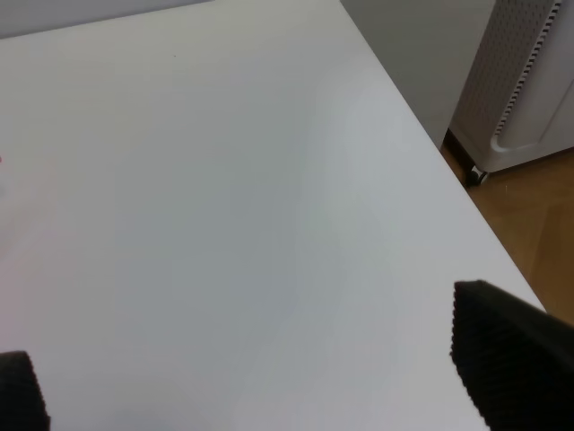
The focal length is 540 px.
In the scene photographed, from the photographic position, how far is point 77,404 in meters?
0.328

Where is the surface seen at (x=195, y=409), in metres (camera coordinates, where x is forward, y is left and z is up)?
(0.325, 0.053, -0.114)

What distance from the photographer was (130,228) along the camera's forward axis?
0.413 m

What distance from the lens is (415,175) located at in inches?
17.44

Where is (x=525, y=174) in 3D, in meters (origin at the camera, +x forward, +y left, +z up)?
(1.522, -0.671, 0.124)

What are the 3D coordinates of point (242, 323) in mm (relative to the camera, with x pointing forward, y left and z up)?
(360, 28, -70)

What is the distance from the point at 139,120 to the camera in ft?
1.612

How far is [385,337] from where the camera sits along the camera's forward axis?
353 mm

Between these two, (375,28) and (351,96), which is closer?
(351,96)

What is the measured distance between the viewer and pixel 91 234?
410mm

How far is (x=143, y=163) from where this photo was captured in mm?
456

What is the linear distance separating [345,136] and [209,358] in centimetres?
22.9

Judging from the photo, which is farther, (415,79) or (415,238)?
(415,79)

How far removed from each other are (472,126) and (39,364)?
126.7 cm

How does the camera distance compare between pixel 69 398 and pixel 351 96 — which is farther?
pixel 351 96

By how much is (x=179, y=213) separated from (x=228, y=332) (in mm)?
112

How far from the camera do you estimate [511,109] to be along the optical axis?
1.249 metres

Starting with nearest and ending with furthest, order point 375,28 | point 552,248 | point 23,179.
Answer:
point 23,179, point 375,28, point 552,248

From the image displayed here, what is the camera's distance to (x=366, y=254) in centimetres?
39.4

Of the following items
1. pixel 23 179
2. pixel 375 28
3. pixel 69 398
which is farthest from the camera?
pixel 375 28

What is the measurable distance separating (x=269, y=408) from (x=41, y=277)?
188mm

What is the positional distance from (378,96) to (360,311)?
0.230 m

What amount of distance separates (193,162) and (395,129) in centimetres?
17.9
